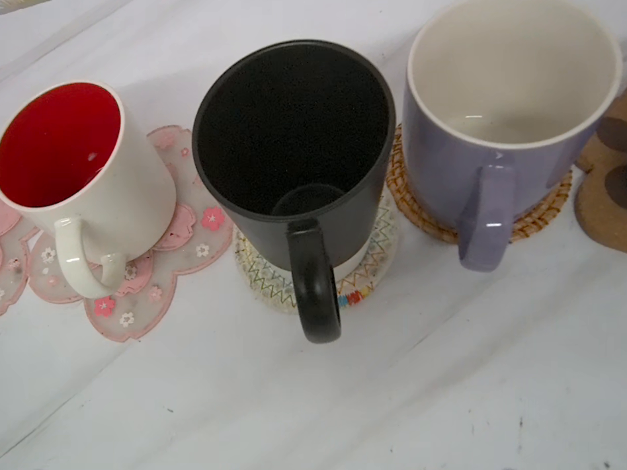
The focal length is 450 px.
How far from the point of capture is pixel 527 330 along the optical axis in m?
0.251

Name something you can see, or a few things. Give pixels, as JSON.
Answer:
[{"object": "lavender cup", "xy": [507, 131]}]

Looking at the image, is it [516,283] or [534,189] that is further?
[516,283]

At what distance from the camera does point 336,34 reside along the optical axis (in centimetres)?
36.0

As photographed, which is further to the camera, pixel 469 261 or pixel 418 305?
pixel 418 305

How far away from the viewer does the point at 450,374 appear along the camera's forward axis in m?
0.246

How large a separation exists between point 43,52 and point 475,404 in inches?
17.69

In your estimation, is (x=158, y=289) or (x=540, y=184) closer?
(x=540, y=184)

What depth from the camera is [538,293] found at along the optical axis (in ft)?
0.851

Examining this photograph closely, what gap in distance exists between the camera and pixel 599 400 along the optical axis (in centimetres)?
23.4

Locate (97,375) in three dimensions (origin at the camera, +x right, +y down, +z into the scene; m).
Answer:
(-0.138, 0.084, 0.266)

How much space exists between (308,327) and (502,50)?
176 mm

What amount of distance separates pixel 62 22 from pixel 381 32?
30.6cm

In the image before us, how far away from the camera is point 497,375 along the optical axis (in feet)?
0.799

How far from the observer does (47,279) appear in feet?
0.975

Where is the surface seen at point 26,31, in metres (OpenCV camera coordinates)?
(-0.286, -0.189, 0.416)

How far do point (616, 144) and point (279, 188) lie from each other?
0.658 feet

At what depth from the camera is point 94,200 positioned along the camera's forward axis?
0.763ft
